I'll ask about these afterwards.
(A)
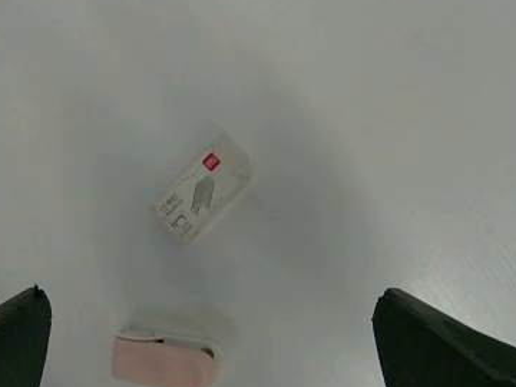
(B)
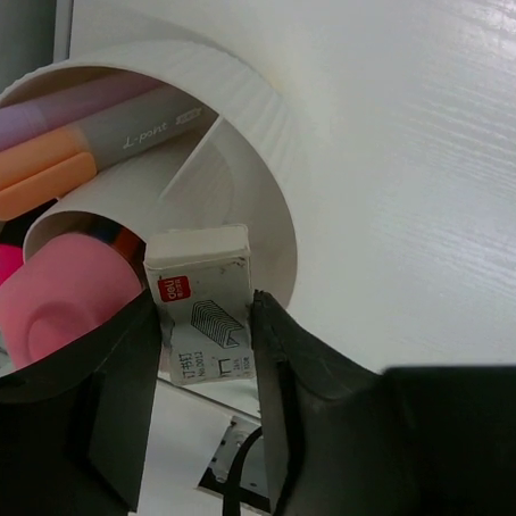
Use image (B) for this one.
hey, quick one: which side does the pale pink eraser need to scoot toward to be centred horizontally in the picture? right
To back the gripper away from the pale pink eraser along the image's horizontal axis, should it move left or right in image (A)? right
